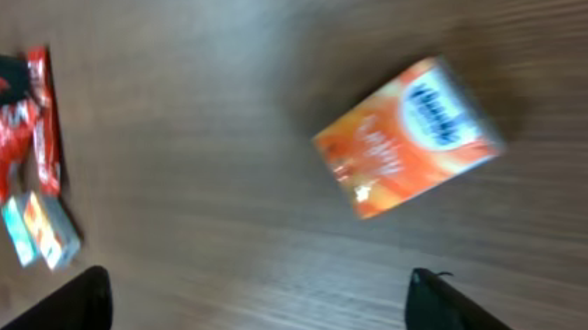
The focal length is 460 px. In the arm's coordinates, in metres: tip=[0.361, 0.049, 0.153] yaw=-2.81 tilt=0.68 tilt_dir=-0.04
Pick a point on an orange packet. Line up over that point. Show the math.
Orange packet: at (413, 137)
Where the gripper would land: (445, 153)
Offset right in the image ≈ -0.014 m
Offset up in the image ≈ 0.005 m
Image right, in the arm's axes = (cos(yaw), sin(yaw)) = (cos(-2.81), sin(-2.81)) = (-0.946, -0.326)
Image up, in the arm's axes = (-sin(yaw), cos(yaw)) = (0.326, -0.946)
Move = offset right * image right + offset up * image up = -0.014 * (-0.946, -0.326) + 0.005 * (0.326, -0.946) = (0.015, 0.000) m
New position = tip + move = (0.361, 0.049) + (0.015, 0.000) = (0.376, 0.049) m
Length of the move = sqrt(0.015^2 + 0.000^2) = 0.015 m
Lined up before moving (within 0.02 m)? 0.015 < 0.02, so yes
